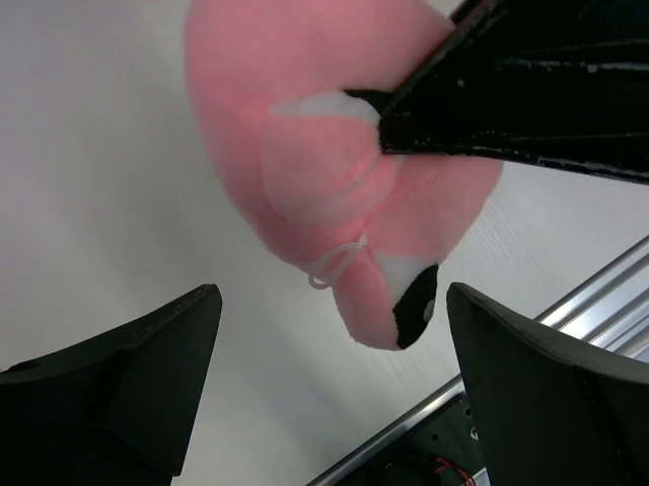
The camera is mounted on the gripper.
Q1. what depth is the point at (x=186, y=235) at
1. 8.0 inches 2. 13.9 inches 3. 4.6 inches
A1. 2

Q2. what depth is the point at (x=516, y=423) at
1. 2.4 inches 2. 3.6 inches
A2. 2

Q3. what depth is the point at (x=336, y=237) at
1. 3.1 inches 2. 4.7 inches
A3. 2

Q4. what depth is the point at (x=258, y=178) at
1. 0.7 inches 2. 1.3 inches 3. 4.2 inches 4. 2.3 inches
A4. 3

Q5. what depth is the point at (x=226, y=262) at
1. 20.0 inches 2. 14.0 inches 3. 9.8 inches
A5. 2

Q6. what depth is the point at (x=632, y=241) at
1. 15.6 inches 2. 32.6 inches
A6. 1

